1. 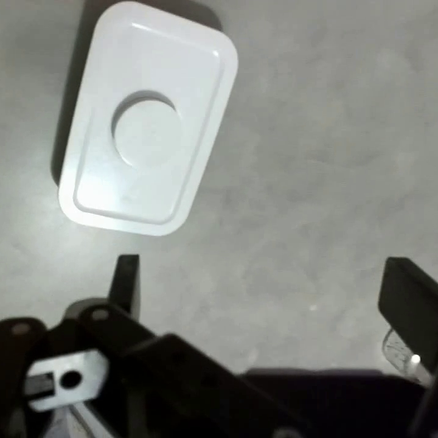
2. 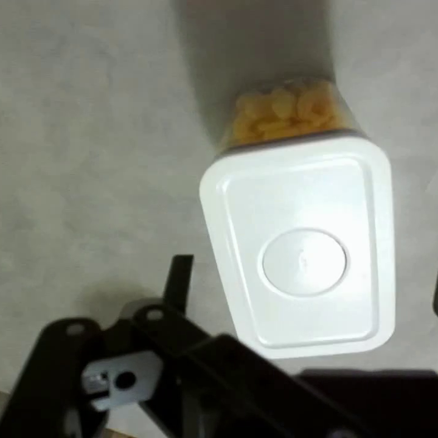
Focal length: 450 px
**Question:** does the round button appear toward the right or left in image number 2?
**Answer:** right

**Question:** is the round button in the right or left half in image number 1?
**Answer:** left

